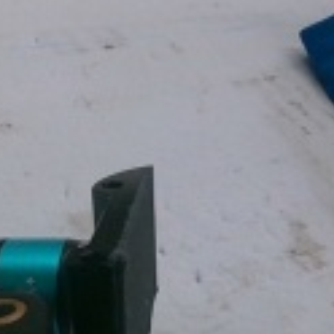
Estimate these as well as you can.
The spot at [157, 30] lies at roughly 282 millimeters from the camera.
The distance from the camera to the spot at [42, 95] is 219 millimeters.
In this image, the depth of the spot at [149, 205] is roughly 110 millimeters.
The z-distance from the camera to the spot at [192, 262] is 180 millimeters.
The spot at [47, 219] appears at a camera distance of 176 millimeters.
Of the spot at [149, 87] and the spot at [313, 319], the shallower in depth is the spot at [313, 319].
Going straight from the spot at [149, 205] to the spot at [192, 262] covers 74 millimeters.
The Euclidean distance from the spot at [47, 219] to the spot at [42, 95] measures 61 millimeters.
